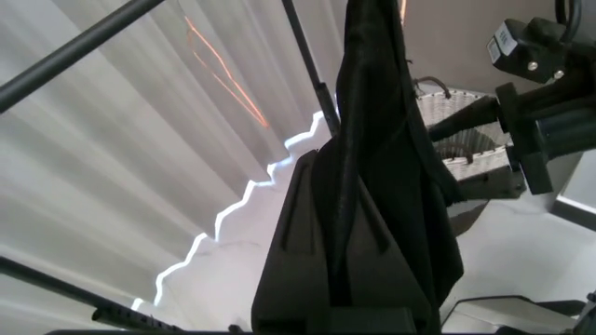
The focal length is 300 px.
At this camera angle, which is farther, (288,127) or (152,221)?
(288,127)

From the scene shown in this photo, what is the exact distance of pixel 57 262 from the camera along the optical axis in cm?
111.0

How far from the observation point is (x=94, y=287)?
1.25 m

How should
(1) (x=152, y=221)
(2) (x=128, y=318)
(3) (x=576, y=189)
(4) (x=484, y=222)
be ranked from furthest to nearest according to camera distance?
(1) (x=152, y=221) > (4) (x=484, y=222) > (3) (x=576, y=189) > (2) (x=128, y=318)

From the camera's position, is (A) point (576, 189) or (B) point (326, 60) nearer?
(A) point (576, 189)

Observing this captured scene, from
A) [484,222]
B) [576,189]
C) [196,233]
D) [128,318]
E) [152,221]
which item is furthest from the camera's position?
[196,233]

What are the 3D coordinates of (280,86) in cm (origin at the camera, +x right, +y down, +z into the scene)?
(-7.5, -41.3, 153.3)

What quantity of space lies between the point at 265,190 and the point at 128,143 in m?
0.71

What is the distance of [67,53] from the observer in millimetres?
415

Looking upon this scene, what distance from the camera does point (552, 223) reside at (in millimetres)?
1065

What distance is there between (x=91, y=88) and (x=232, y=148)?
632 millimetres

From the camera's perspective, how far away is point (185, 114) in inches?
48.70

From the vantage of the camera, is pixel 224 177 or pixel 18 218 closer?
pixel 18 218

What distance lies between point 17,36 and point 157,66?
14.76 inches

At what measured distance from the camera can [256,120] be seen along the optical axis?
1.51 meters

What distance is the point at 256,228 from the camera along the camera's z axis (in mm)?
1503

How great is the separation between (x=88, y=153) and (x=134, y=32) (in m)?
0.45

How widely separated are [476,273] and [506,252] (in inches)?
5.14

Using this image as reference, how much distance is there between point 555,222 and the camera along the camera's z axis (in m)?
1.06

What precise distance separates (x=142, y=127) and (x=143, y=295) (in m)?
0.83

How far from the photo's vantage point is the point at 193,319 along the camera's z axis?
4.317 ft

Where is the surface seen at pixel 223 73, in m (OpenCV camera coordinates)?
(-0.304, -0.398, 1.284)

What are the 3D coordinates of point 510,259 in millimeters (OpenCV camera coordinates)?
(750, 321, 1044)
